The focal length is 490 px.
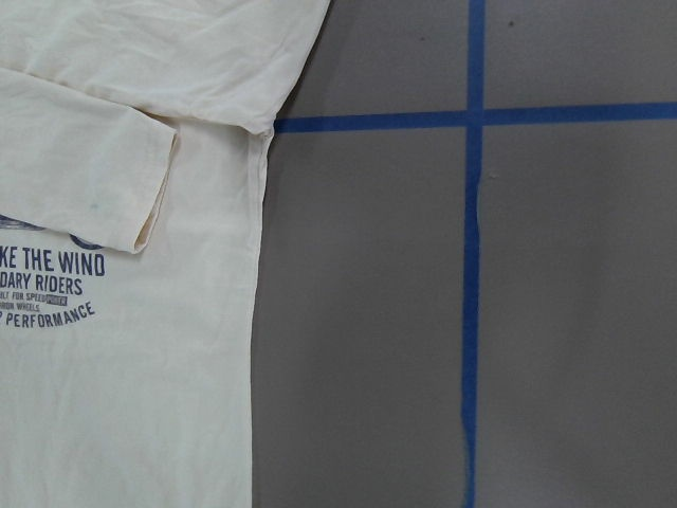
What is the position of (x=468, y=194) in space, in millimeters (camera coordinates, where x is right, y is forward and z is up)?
(82, 312, 37)

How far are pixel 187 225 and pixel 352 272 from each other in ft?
0.406

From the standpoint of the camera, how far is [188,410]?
14.01 inches

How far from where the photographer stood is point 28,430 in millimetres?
385

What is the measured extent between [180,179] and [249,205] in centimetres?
5.6

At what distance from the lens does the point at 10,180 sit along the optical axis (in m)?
0.378

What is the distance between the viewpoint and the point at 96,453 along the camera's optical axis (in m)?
0.372

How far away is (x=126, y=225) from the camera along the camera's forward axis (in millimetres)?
351

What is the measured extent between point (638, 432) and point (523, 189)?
0.163 m

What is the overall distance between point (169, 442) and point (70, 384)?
9.2cm

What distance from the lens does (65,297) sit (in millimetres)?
374

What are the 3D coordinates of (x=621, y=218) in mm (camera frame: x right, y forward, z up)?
(169, 294, 20)

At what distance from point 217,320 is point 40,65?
23.7 centimetres

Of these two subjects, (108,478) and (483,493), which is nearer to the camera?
(483,493)

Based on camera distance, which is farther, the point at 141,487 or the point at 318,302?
the point at 141,487

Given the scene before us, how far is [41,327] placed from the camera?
1.246 ft

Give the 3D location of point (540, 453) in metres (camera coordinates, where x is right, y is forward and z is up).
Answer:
(0.126, 0.308, -0.127)

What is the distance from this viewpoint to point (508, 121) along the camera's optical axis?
30.5 cm

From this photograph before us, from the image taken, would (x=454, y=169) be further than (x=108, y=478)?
No

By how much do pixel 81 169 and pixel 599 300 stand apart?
368 millimetres

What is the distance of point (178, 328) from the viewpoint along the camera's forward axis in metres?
0.356
